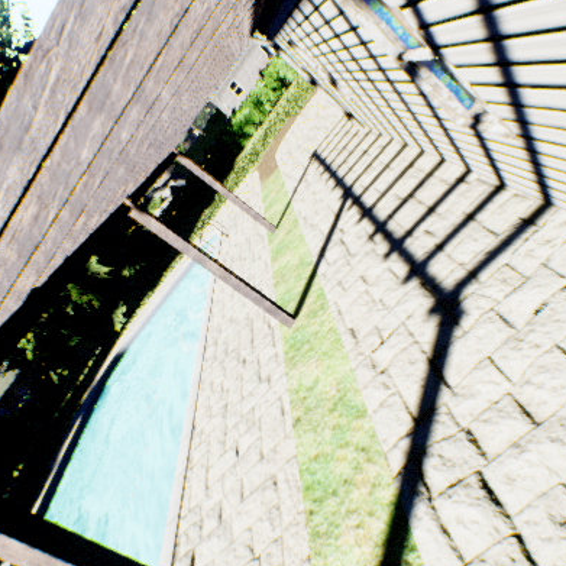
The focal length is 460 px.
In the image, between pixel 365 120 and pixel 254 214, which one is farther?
pixel 254 214

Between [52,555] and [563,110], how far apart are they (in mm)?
3302

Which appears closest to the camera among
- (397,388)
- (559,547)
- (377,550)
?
(559,547)

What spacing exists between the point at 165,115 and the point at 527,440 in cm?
396

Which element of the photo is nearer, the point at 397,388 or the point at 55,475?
the point at 397,388

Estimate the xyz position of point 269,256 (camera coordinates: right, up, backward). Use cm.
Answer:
(-32, 56, -1050)

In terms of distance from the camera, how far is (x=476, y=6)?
2208mm

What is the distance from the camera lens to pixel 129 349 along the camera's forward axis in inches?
897

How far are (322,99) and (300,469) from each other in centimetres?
1585

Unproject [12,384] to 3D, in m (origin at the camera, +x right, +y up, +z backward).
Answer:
(-40.85, -15.37, -66.99)

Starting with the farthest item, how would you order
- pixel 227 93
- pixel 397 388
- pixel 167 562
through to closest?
pixel 227 93
pixel 167 562
pixel 397 388

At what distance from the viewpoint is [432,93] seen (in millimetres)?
4106

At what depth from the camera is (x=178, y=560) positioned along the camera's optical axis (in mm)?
5510

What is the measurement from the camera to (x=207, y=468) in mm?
6448

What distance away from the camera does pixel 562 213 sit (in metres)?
4.02

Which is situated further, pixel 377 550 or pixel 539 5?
pixel 377 550

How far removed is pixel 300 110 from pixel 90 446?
55.7 ft

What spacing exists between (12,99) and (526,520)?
3212mm

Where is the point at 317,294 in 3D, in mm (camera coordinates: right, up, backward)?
(510, -195, -7080)

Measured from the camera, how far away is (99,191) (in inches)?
151

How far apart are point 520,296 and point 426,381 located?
102 cm

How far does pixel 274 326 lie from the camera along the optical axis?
25.3 ft

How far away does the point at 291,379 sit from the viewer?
19.9 feet
